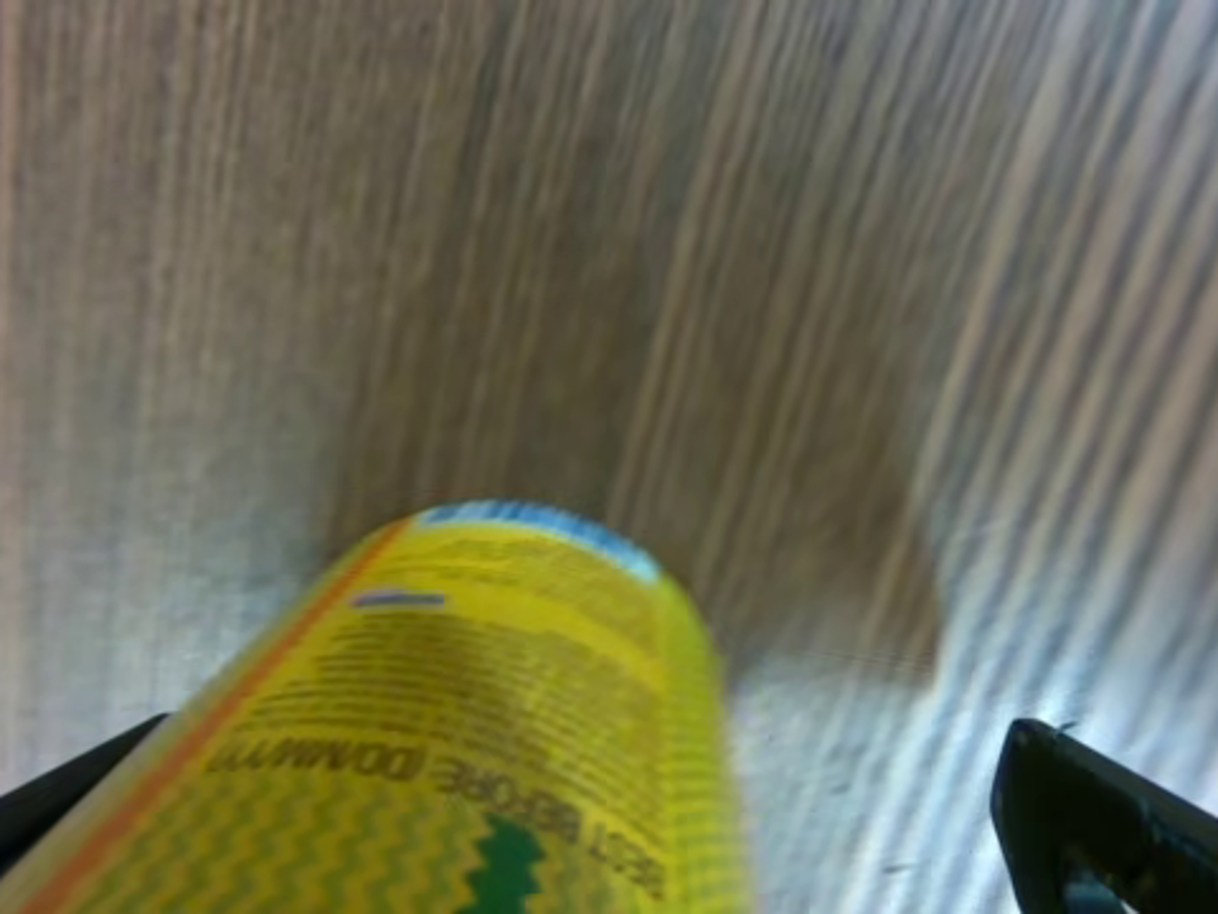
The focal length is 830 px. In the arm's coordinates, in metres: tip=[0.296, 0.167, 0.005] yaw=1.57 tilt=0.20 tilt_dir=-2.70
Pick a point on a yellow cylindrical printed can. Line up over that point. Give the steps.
Yellow cylindrical printed can: pixel (445, 752)
Spot straight below the gripper: (611, 669)
Gap right in the image ≈ -0.009 m
Gap up in the image ≈ 0.019 m (measured parallel to the ground, though from here the point appears below the landing spot)
Image right, in the arm's axes = (cos(yaw), sin(yaw)) = (cos(1.57), sin(1.57)) = (0.001, 1.000)
Image up, in the arm's axes = (-sin(yaw), cos(yaw)) = (-1.000, 0.001)
Move = gap right · image right + gap up · image up = -0.009 · (0.001, 1.000) + 0.019 · (-1.000, 0.001) = (-0.019, -0.009) m
Goal = tip + move = (0.296, 0.167) + (-0.019, -0.009) = (0.277, 0.158) m
Distance to move = √((-0.019)² + (-0.009)²) = 0.021 m
Already lined up (within 0.02 m)? 0.021 ≥ 0.02, so no
